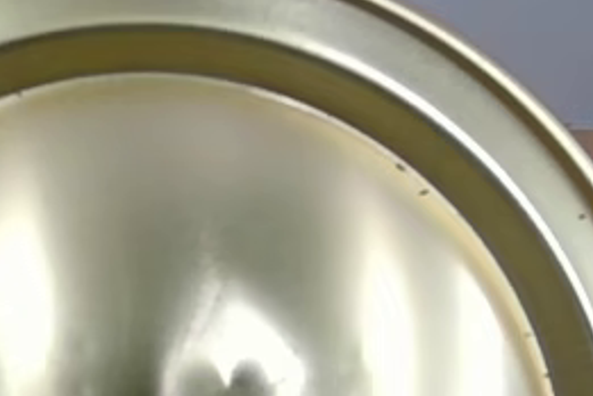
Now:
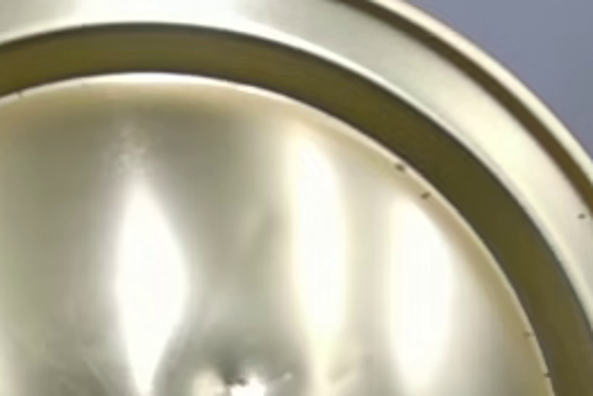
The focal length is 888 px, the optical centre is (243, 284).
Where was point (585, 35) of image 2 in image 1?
out of view
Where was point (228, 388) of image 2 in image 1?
moved
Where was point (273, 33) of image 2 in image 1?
moved
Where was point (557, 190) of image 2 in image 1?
moved
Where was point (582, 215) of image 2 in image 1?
moved
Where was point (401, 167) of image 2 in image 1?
moved
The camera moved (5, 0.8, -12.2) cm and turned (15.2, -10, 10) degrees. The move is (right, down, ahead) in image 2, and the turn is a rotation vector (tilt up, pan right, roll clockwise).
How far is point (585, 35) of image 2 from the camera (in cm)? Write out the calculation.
Same point in image 1: out of view, so can't triangulate
Depth by eye ≈ 41.3 cm
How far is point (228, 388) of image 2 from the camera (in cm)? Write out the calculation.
Same point in image 1: it moved, so can't triangulate
Depth by eye ≈ 14.2 cm
